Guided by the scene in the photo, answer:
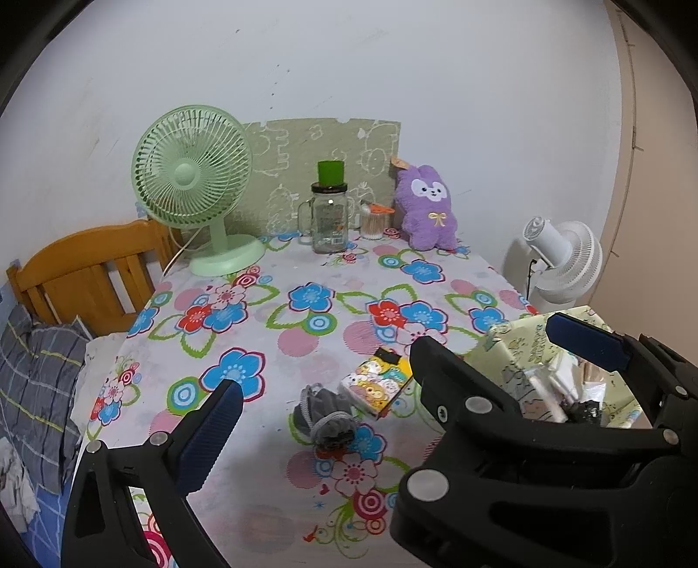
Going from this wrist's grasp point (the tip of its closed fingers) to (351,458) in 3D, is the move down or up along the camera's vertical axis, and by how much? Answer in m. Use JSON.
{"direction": "down", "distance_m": 0.105}

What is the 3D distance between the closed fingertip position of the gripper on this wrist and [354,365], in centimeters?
18.4

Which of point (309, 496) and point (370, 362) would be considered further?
point (370, 362)

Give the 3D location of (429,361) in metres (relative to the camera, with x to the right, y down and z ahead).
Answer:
(0.027, 0.019, 0.090)

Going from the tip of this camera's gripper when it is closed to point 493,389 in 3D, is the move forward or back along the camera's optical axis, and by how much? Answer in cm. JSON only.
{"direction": "back", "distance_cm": 6.8}

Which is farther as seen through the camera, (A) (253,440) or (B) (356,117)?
(B) (356,117)

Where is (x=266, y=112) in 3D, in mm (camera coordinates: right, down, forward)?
(-191, -431, 463)

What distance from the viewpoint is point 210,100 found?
0.40 m

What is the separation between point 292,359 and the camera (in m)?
0.32

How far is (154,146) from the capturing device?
27.4cm

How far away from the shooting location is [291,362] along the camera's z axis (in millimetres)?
312

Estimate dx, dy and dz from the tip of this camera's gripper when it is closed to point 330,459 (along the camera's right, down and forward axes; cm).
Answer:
(-1.9, 10.6, 8.8)

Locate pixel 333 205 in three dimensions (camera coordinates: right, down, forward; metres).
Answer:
(-0.035, -0.193, 0.492)

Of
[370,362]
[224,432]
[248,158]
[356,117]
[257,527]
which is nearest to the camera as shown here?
[224,432]

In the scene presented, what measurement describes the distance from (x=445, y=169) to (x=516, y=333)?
56.0 centimetres

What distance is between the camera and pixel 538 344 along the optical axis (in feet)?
0.81

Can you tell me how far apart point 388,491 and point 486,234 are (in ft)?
2.61

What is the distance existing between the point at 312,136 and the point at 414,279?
0.40 meters

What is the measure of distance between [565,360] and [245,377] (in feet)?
1.24

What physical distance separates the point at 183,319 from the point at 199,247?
0.25m

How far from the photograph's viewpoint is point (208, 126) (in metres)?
0.29

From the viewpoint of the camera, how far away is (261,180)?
1.830 ft

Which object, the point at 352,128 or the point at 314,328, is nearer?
the point at 314,328

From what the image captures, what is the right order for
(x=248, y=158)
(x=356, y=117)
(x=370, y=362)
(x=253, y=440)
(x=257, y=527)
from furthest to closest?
(x=356, y=117) → (x=248, y=158) → (x=370, y=362) → (x=253, y=440) → (x=257, y=527)

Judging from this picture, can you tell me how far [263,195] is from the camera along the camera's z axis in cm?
58.0

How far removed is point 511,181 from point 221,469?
940 millimetres

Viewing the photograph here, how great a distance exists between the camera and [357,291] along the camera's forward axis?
43.8 cm
